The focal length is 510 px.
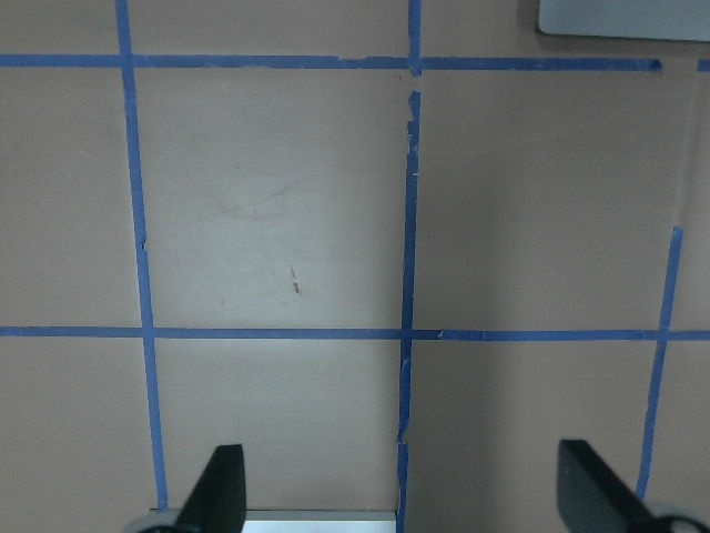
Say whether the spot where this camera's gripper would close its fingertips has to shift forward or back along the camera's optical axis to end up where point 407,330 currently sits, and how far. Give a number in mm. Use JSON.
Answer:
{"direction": "forward", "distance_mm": 323}

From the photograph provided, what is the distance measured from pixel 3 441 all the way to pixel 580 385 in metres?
0.571

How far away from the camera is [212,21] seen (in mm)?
421

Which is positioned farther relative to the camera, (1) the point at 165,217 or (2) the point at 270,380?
(2) the point at 270,380

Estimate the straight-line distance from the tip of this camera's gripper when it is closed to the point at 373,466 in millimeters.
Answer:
383

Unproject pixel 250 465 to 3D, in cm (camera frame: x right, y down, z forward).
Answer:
(-10.8, 19.8, 51.6)

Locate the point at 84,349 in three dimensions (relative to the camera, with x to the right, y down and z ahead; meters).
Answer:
(-0.259, 0.076, 0.487)

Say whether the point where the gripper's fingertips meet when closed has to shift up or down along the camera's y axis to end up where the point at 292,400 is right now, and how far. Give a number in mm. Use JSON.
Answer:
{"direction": "down", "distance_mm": 70}

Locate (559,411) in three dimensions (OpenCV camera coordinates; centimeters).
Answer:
(19.7, 13.9, 50.2)

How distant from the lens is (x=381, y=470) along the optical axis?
0.517m

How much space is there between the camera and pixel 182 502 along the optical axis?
52.6 cm

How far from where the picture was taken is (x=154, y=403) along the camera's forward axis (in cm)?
50.0

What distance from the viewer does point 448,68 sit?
16.91 inches

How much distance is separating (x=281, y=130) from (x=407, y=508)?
391 mm

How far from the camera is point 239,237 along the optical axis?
463mm

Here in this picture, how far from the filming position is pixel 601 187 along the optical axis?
45.2cm

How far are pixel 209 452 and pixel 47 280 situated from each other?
0.224m

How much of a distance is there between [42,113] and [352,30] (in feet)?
0.893

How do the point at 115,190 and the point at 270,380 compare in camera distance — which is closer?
the point at 115,190

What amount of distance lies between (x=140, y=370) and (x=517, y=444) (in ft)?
1.230

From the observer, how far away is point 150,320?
1.576 ft

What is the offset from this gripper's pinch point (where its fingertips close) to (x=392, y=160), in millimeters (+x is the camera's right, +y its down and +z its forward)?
(17, -151, 287)

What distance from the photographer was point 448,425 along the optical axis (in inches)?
19.90

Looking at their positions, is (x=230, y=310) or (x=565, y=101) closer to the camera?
(x=565, y=101)

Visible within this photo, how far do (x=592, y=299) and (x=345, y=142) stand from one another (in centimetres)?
26.8
